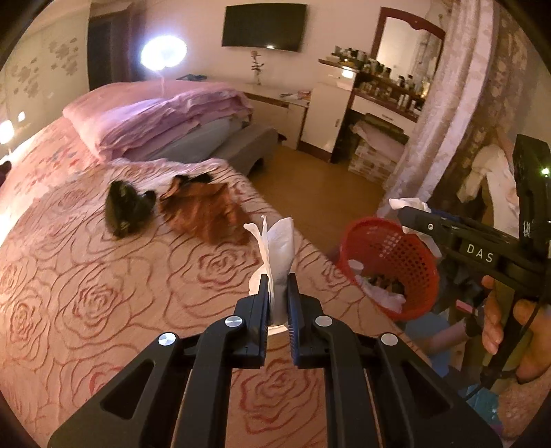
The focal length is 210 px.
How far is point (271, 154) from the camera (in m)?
1.367
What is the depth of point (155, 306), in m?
0.168
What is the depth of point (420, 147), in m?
0.664
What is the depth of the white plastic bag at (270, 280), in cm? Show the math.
Actual span: about 5.0 cm
Endpoints: (268, 230), (272, 325)
Span in pixels = sqrt((272 - 268)^2 + (325 - 230)^2) = 95 px
Depth = focal length * actual span / span in pixels = 210 * 5.0 / 95 = 11.1 cm
